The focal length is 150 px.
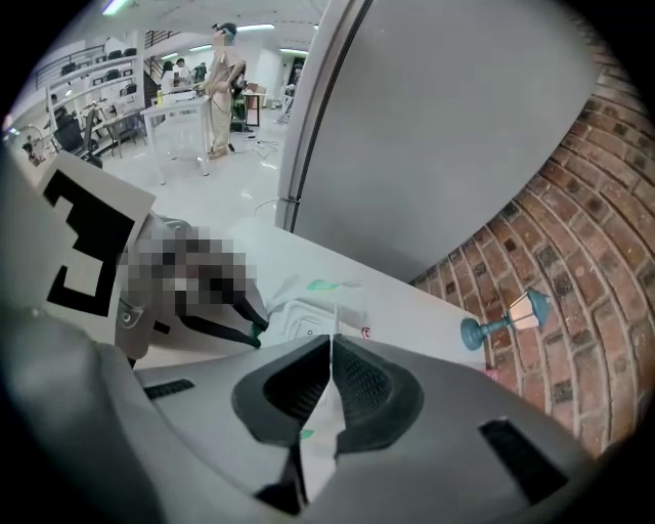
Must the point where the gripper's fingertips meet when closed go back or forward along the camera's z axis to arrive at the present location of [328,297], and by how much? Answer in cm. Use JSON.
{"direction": "forward", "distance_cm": 6.3}

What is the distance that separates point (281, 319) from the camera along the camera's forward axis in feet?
0.467

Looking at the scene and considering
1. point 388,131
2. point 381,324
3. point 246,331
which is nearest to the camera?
point 246,331

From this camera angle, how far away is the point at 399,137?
9.47 inches

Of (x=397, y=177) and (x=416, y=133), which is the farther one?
(x=397, y=177)

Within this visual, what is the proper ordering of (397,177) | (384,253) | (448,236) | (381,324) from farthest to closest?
(384,253)
(448,236)
(397,177)
(381,324)

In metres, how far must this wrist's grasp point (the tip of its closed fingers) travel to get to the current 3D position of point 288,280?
0.089

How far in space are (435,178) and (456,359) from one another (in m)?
0.377

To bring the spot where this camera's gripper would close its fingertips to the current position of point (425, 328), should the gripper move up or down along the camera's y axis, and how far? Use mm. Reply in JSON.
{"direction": "down", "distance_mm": 67}

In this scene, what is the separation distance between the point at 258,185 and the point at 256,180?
0.110 metres

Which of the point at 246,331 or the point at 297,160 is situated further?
the point at 297,160

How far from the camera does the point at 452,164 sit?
24.3cm

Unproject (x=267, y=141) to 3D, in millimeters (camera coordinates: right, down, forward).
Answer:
(-1117, -2116, 2238)

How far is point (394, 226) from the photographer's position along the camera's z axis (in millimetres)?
405

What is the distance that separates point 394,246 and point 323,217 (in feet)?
0.759

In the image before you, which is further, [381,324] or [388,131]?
[388,131]

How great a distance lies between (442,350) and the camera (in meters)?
0.221

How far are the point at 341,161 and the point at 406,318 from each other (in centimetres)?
34.1

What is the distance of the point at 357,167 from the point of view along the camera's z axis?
309mm

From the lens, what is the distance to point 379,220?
403 millimetres

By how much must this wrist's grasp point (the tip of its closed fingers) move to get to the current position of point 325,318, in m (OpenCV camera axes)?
(0.002, 0.008, 0.051)

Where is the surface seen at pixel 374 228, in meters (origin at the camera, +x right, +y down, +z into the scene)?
(0.123, -0.091, 0.426)

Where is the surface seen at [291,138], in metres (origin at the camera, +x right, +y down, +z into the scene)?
(-0.083, -0.258, 0.272)

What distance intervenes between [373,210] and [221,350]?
40.8 cm

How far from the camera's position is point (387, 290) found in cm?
25.8

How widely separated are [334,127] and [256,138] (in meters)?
3.065

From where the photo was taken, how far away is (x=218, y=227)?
1.111 metres
